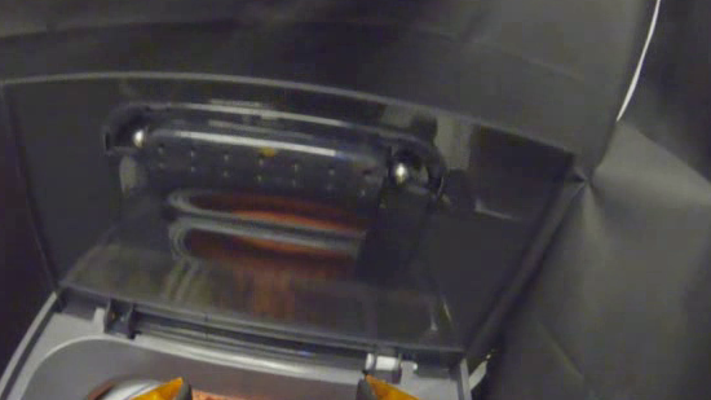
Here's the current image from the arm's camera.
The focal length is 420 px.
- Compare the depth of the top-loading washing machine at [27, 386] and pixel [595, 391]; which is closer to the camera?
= top-loading washing machine at [27, 386]
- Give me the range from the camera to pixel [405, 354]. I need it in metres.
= 0.289
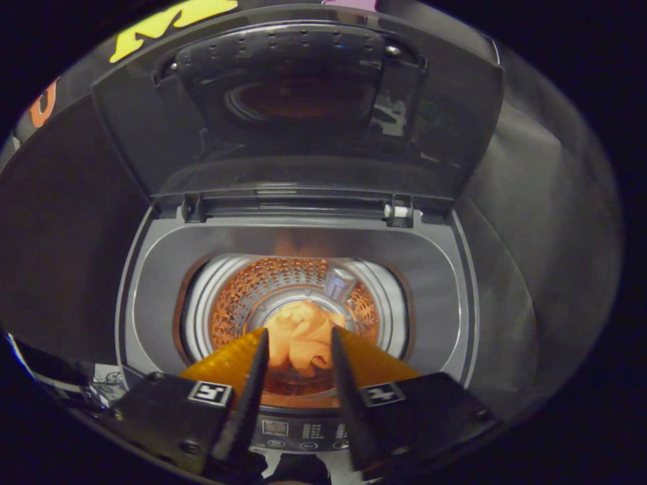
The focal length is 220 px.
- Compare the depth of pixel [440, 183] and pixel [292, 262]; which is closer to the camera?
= pixel [440, 183]
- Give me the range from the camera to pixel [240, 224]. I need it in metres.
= 0.187
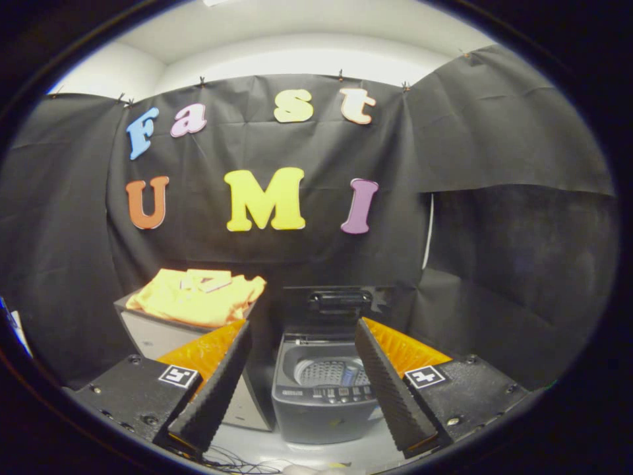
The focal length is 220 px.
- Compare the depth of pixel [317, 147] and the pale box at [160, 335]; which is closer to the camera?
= pale box at [160, 335]
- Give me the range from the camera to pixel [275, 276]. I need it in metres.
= 1.034
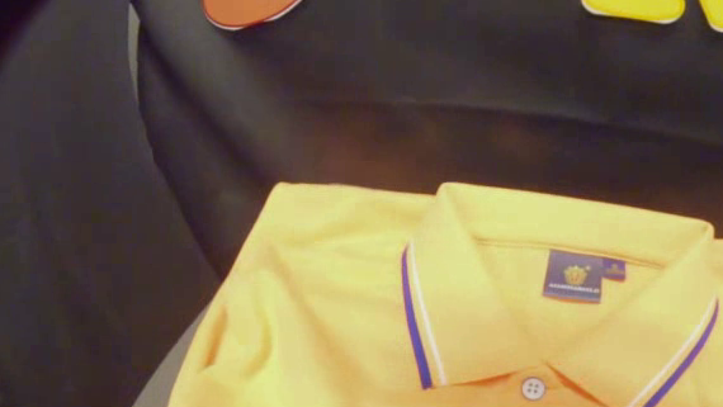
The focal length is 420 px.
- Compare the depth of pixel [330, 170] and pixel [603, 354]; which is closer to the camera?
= pixel [603, 354]
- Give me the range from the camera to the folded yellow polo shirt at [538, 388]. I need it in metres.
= 0.141
